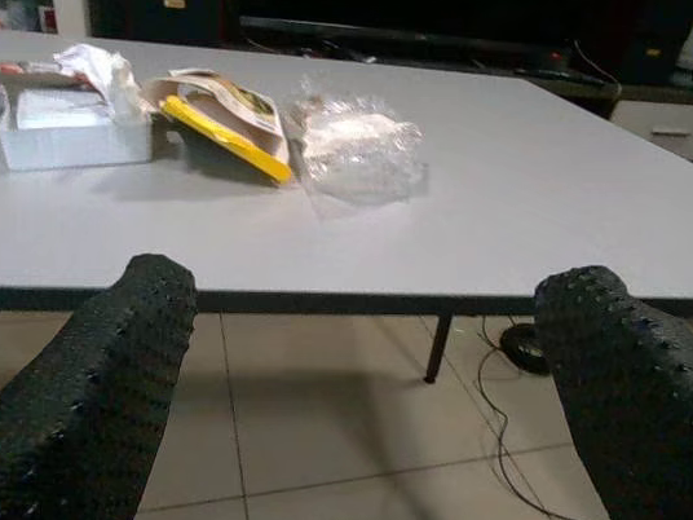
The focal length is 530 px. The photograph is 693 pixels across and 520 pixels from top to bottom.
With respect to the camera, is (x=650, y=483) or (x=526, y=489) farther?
(x=526, y=489)

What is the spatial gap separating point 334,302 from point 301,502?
772mm

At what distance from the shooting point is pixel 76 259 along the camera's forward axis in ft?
0.963

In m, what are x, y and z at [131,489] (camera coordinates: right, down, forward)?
(-0.029, 0.031, 0.071)

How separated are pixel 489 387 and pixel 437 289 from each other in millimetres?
1000

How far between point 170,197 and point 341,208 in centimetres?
12.5

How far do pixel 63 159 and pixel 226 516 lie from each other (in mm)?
736

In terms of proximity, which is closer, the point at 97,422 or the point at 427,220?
the point at 97,422

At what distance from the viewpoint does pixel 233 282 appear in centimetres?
29.4

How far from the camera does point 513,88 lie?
84.1cm

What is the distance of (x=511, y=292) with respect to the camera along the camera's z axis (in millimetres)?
325

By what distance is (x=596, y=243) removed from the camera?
1.306ft

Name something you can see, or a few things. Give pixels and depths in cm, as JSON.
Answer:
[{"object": "plastic bag", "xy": [357, 144], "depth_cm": 42.7}]

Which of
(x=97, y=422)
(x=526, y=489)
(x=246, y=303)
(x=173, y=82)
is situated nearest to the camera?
(x=97, y=422)

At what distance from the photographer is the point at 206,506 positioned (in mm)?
927

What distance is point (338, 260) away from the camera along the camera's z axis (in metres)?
0.329

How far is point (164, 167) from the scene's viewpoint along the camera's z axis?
415 mm

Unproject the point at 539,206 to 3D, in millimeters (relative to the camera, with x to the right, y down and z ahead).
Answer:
(161, -45, 442)
